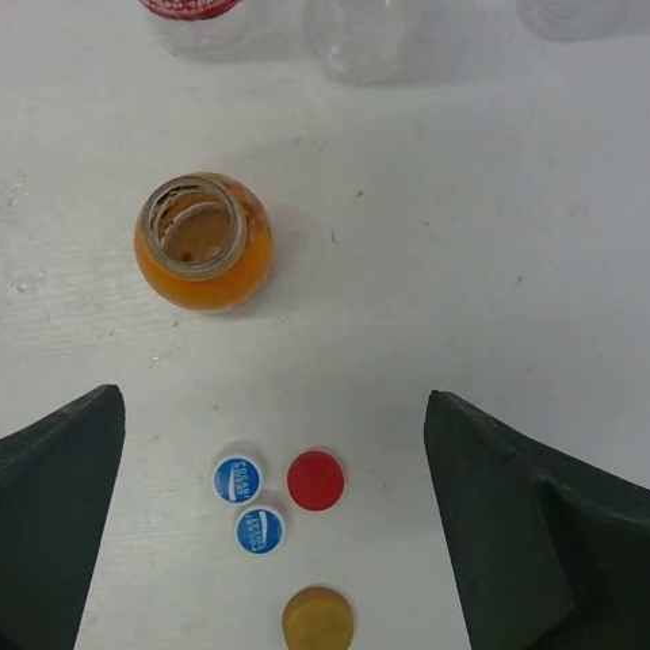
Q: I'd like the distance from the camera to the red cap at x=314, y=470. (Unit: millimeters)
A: That's 329mm.
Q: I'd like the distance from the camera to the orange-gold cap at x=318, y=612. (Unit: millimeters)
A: That's 329mm.
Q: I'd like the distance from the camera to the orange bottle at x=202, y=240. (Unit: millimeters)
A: That's 227mm.
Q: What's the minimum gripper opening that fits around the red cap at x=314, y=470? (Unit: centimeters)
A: Probably around 3cm.
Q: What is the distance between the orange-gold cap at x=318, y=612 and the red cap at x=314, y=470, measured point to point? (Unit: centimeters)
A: Roughly 8cm.
